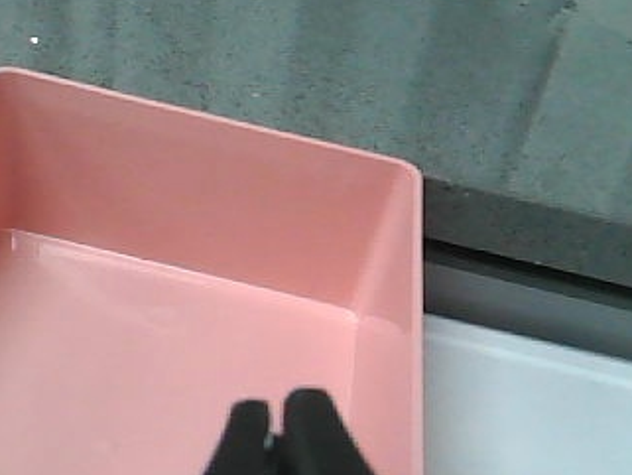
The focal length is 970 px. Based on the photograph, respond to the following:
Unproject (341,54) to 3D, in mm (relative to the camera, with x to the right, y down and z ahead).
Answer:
(18, -128, 675)

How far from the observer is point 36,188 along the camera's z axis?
1.799ft

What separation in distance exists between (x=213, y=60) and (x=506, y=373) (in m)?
0.263

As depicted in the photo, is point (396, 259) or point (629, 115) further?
point (629, 115)

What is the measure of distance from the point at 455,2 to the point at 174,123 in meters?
0.404

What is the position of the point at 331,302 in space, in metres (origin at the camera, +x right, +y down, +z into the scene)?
(0.009, 0.038, 0.573)

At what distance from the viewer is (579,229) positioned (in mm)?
554

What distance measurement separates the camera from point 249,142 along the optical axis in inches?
20.60

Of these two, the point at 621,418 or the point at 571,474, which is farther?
the point at 621,418

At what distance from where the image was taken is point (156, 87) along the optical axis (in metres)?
0.560

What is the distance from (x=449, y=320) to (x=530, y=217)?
0.088 metres

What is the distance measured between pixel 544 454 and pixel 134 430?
8.46 inches

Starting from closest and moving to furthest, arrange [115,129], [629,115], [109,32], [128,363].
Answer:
[128,363], [115,129], [109,32], [629,115]

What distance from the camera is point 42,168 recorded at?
0.541 meters

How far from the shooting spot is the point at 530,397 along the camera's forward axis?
0.557 metres

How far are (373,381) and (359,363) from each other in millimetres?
52

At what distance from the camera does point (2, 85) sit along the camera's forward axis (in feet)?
1.693

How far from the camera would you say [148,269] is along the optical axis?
56.4 centimetres

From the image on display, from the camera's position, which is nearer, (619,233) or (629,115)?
(619,233)

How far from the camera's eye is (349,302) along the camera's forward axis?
1.878 ft

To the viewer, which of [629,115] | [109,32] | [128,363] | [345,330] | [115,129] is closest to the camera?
[128,363]

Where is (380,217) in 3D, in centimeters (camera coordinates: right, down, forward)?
(3.6, -1.1, 54.2)

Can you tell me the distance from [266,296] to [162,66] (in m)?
0.156
